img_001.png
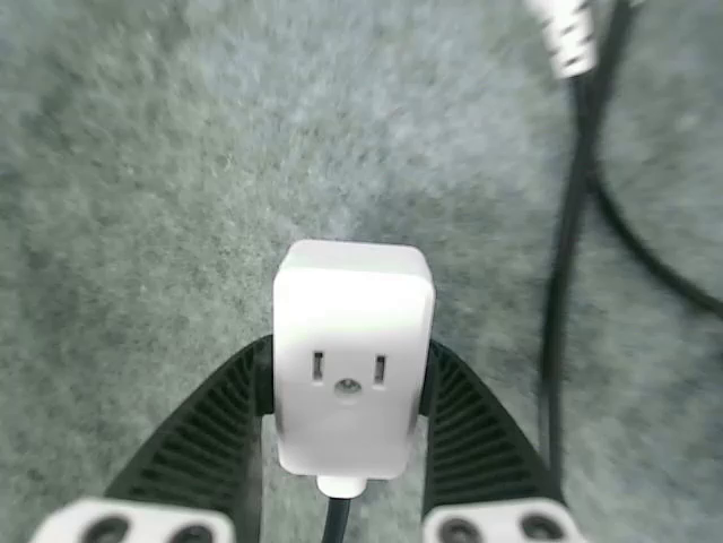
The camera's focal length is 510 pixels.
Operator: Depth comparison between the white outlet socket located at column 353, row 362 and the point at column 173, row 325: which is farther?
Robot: The point at column 173, row 325
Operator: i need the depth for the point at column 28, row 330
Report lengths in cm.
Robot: About 16 centimetres
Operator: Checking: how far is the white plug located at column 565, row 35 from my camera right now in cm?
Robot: About 14 centimetres
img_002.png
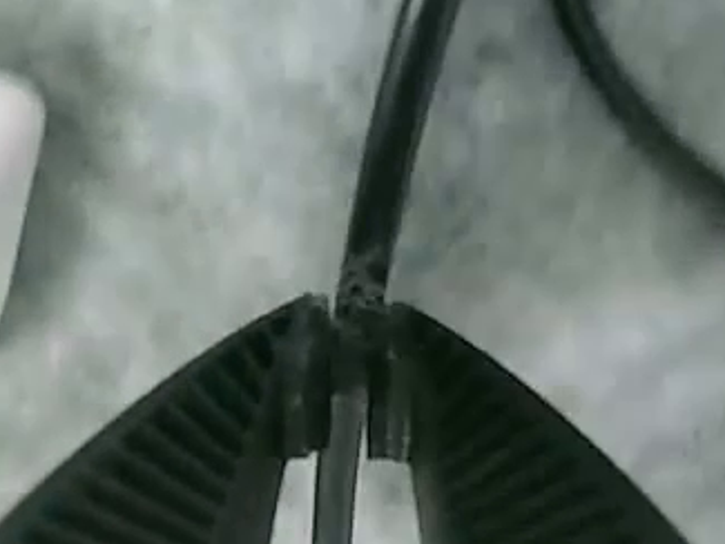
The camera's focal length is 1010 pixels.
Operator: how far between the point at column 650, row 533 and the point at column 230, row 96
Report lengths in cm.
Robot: About 7 centimetres
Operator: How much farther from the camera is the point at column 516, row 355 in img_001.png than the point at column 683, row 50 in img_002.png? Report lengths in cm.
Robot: 4 centimetres
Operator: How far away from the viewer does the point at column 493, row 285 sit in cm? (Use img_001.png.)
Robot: About 15 centimetres
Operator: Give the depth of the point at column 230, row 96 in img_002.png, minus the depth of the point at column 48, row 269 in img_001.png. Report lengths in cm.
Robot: -4 centimetres
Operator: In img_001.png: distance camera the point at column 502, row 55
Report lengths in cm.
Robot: About 14 centimetres
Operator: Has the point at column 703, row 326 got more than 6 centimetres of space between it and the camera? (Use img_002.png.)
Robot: Yep
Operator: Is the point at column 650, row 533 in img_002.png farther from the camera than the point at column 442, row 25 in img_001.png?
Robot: Nope
